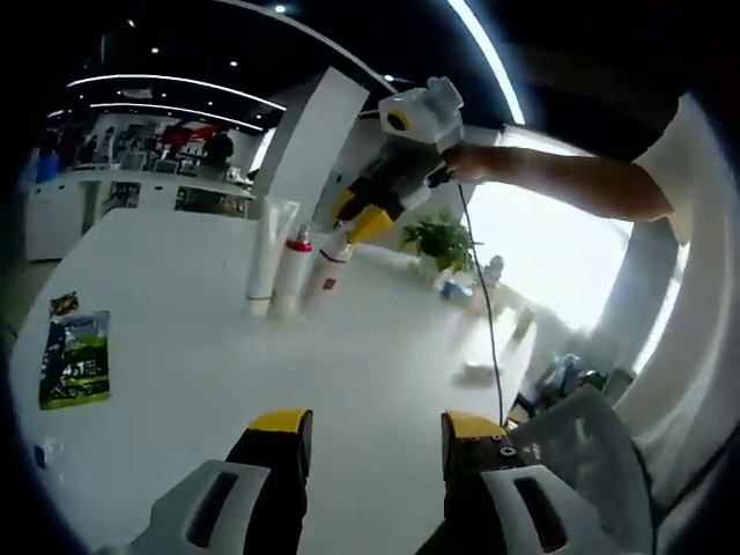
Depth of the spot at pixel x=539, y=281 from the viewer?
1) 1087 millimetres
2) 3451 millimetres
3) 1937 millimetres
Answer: 3)
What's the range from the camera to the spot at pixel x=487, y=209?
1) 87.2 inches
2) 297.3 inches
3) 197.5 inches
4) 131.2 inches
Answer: 1)
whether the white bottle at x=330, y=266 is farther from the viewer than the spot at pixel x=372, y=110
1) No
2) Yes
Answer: 1)
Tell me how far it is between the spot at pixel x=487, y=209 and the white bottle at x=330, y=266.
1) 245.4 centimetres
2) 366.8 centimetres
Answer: 1)
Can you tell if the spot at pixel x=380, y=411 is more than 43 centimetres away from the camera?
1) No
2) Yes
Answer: 1)
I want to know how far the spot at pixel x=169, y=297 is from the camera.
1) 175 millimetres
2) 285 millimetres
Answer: 2)
